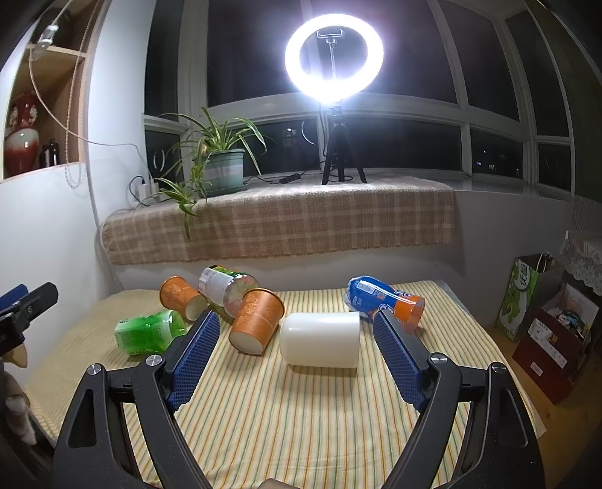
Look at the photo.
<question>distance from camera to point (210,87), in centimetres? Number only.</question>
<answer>100.8</answer>
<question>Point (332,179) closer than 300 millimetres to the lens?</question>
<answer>no</answer>
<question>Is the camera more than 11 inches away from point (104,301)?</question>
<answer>yes</answer>
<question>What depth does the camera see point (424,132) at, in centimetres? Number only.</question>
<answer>105.6</answer>
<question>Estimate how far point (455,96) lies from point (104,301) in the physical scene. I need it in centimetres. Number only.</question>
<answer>191.5</answer>
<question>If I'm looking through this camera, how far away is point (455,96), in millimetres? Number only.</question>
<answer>934</answer>
